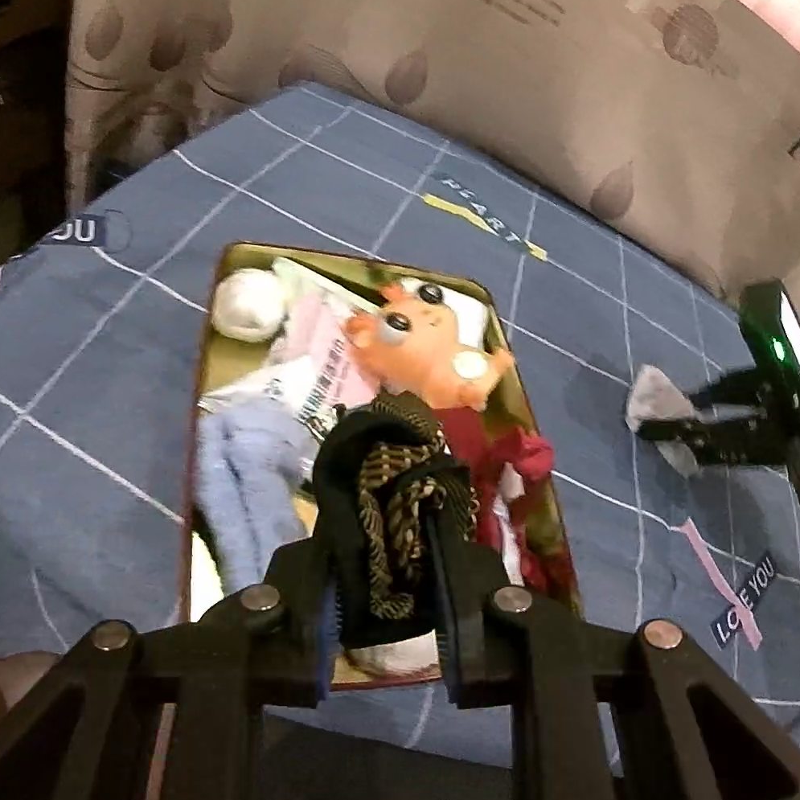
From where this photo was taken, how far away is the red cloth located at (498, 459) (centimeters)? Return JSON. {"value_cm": 19.5}
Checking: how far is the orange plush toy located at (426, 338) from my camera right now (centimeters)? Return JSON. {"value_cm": 25.4}
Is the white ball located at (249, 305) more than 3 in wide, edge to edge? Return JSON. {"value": false}
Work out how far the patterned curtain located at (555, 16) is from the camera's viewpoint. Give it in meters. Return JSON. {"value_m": 0.394}
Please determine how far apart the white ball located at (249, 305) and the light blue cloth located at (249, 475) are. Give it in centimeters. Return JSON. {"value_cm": 12.0}
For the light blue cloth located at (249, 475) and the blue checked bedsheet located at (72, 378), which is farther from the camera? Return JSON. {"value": "blue checked bedsheet"}
